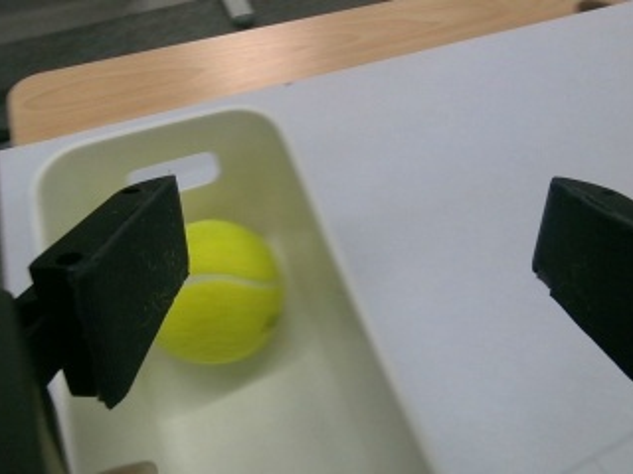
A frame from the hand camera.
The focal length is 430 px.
Between the surface at column 594, row 360 and the yellow tennis ball at pixel column 220, row 291, the one that comes first in depth is the yellow tennis ball at pixel column 220, row 291.
The real-world distance between the white bin at pixel column 285, row 196 and the yellow tennis ball at pixel column 220, row 291 is approximately 5.0 cm.
Comparing the surface at column 511, row 356 and the white bin at pixel column 285, row 196, the smaller distance from the camera belongs to the white bin at pixel column 285, row 196.
Seen from the camera, the surface at column 167, row 129 lies at a depth of 18.5 cm.
Of the pair the surface at column 495, row 52 and the surface at column 473, row 135, the one farther out is the surface at column 495, row 52.
